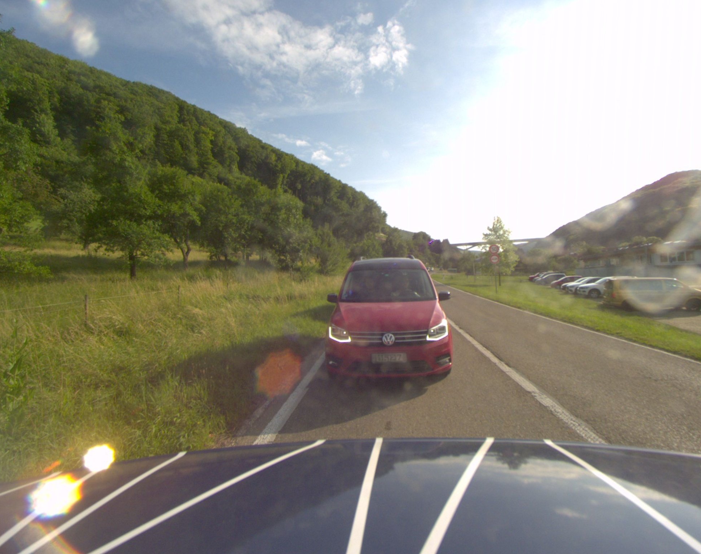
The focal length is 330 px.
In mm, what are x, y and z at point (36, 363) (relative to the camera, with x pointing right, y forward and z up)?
(-4538, 5259, -1254)

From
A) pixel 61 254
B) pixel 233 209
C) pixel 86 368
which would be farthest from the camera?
pixel 61 254

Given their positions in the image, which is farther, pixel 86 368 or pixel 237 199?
pixel 237 199

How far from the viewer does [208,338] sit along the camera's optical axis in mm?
8131

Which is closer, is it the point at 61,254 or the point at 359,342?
the point at 359,342

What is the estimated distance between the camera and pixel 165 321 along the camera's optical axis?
33.3 feet

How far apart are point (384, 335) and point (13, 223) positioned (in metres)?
16.0

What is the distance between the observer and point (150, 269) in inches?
913

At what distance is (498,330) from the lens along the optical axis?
8.40 m

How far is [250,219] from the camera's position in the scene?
2623 centimetres

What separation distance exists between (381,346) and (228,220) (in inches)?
893

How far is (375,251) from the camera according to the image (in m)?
62.8

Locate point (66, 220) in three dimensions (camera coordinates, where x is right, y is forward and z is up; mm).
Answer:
(-25588, 32392, 5184)

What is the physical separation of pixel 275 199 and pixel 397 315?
26.1 m

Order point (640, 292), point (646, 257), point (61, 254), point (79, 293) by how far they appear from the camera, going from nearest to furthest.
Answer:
point (79, 293), point (640, 292), point (61, 254), point (646, 257)

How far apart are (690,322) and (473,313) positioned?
482 inches

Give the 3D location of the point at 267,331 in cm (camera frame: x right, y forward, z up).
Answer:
(-221, 924, -150)

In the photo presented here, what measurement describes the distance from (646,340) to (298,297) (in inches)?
533

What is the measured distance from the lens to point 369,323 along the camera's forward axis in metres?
4.39

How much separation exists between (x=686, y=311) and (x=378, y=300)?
21718 mm

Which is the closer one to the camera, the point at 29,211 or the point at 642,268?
the point at 29,211

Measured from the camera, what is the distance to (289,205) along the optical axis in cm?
2463

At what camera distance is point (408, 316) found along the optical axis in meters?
4.57
